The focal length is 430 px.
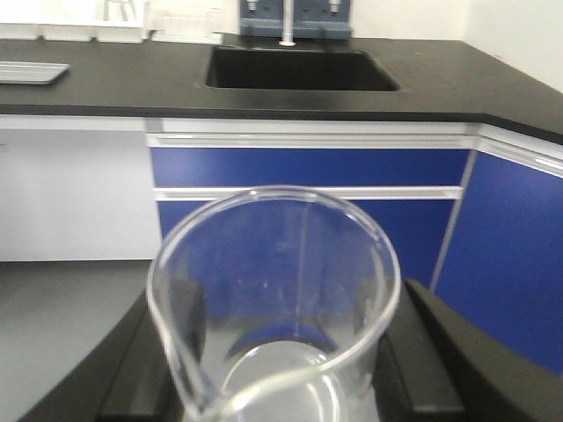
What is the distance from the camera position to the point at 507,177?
3.420ft

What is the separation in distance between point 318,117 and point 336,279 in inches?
35.42

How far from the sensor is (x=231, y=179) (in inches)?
42.16

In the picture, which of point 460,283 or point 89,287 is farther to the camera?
point 89,287

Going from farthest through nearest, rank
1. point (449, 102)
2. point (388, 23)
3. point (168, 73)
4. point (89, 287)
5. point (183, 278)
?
point (388, 23) > point (89, 287) > point (168, 73) > point (449, 102) > point (183, 278)

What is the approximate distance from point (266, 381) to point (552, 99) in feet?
4.142

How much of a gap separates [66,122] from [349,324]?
0.999 metres

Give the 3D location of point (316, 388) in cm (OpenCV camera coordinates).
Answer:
(0.7, 3.6, 8.3)

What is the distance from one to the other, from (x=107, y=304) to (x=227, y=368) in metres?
1.475

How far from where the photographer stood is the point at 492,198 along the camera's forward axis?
3.560 feet

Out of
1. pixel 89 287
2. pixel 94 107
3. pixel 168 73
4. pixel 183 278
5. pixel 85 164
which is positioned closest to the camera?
pixel 183 278

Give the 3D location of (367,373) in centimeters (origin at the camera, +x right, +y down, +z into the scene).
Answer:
(1.9, 3.8, 9.4)

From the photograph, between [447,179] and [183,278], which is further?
[447,179]

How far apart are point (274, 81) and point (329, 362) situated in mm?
1432

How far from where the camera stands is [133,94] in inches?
39.96

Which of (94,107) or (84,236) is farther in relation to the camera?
(84,236)

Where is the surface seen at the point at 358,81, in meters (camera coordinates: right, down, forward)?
(0.253, -0.377, 1.424)

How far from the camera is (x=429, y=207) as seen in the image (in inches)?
45.58

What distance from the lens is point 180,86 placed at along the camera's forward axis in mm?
1076

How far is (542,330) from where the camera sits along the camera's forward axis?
111.3cm

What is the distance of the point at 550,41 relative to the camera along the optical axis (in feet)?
3.950

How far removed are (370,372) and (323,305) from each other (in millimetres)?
29

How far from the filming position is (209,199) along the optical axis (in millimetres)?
1066
